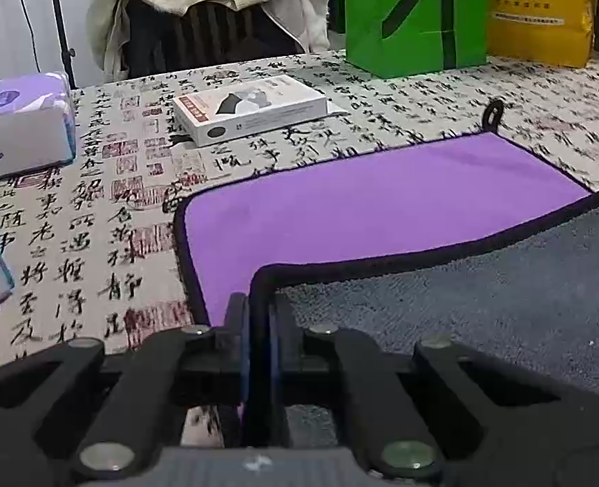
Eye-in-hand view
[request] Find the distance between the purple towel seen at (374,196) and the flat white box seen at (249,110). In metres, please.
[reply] around 0.169 m
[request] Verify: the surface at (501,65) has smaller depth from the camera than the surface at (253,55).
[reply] yes
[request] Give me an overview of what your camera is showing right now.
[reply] I'm looking across a table with a patterned cloth, where a cloth that is purple on one side and grey on the other, edged in black, lies partly folded over. My dark gripper is at the bottom of the view, at the folded cloth's edge. Further back are a flat white box, a green bag and a yellow package, with a tissue-style pack on the left and a chair with clothing draped on it behind the table.
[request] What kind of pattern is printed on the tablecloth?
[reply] Black Chinese calligraphy with red seal stamps
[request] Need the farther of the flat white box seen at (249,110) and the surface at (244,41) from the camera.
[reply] the surface at (244,41)
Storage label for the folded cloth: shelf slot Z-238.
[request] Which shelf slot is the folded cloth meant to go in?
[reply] The folded cloth goes in shelf slot Z-238.
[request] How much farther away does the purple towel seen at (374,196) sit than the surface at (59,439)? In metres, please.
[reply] around 0.285 m
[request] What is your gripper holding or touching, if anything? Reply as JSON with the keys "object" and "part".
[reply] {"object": "purple and grey cloth", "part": "black-trimmed edge"}
